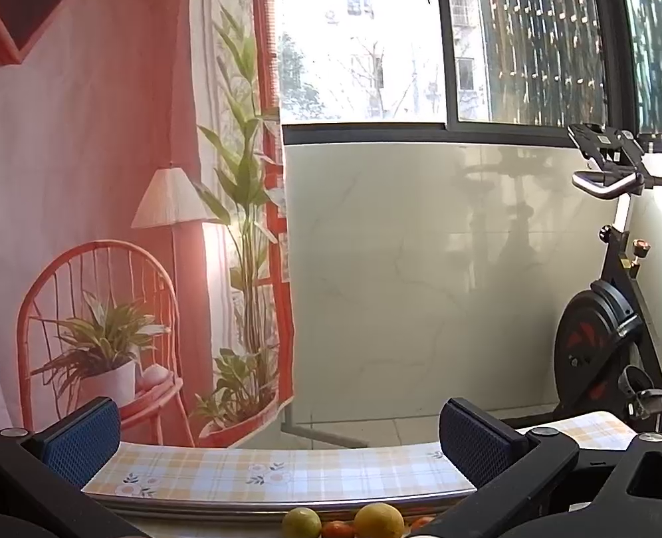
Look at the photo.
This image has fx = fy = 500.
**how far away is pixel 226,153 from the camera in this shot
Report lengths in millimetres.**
1196 millimetres

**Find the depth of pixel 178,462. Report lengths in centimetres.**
69.4 centimetres

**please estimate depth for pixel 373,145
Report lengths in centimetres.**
159.7 centimetres

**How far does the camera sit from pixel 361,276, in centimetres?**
165.5 centimetres

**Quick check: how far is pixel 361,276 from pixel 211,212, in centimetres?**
64.9 centimetres

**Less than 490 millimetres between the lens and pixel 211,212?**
no

